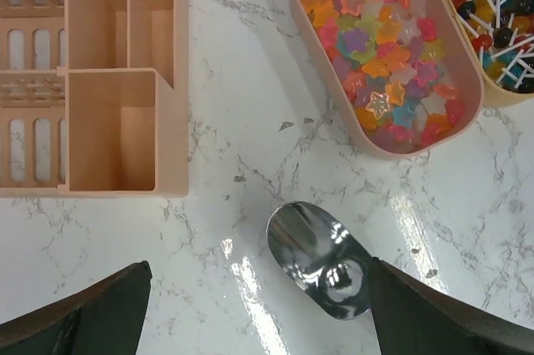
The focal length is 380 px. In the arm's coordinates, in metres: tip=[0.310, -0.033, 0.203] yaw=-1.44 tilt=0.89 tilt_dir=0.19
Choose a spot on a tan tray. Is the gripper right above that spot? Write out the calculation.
Tan tray: at (489, 92)
Spot straight below the gripper: (272, 247)
Error right in the picture ≈ 0.172 m
Error up in the picture ≈ 0.121 m
Picture right, in the arm's axes = (cos(yaw), sin(yaw)) = (cos(-1.44), sin(-1.44)) = (0.130, -0.991)
Picture up, in the arm's axes = (-sin(yaw), cos(yaw)) = (0.991, 0.130)
Move = error right × picture right + error up × picture up = 0.172 × (0.130, -0.991) + 0.121 × (0.991, 0.130) = (0.142, -0.155) m
Target = tip + move = (0.310, -0.033) + (0.142, -0.155) = (0.452, -0.188) m
Length of the move = √(0.142² + (-0.155)²) = 0.210 m
Lined up (within 0.02 m)? 0.210 ≥ 0.02, so no
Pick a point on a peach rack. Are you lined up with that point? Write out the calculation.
Peach rack: at (124, 132)
Spot straight below the gripper: (272, 247)
Error right in the picture ≈ -0.135 m
Error up in the picture ≈ 0.100 m
Picture right, in the arm's axes = (cos(yaw), sin(yaw)) = (cos(-1.44), sin(-1.44)) = (0.130, -0.991)
Picture up, in the arm's axes = (-sin(yaw), cos(yaw)) = (0.991, 0.130)
Move = error right × picture right + error up × picture up = -0.135 × (0.130, -0.991) + 0.100 × (0.991, 0.130) = (0.082, 0.147) m
Target = tip + move = (0.310, -0.033) + (0.082, 0.147) = (0.392, 0.114) m
Length of the move = √(0.082² + 0.147²) = 0.168 m
Lined up (within 0.02 m)? 0.168 ≥ 0.02, so no
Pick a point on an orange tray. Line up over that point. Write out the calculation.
Orange tray: at (372, 132)
Spot straight below the gripper: (272, 247)
Error right in the picture ≈ 0.082 m
Error up in the picture ≈ 0.093 m
Picture right, in the arm's axes = (cos(yaw), sin(yaw)) = (cos(-1.44), sin(-1.44)) = (0.130, -0.991)
Picture up, in the arm's axes = (-sin(yaw), cos(yaw)) = (0.991, 0.130)
Move = error right × picture right + error up × picture up = 0.082 × (0.130, -0.991) + 0.093 × (0.991, 0.130) = (0.103, -0.069) m
Target = tip + move = (0.310, -0.033) + (0.103, -0.069) = (0.413, -0.102) m
Length of the move = √(0.103² + (-0.069)²) = 0.124 m
Already lined up (within 0.02 m)? 0.124 ≥ 0.02, so no
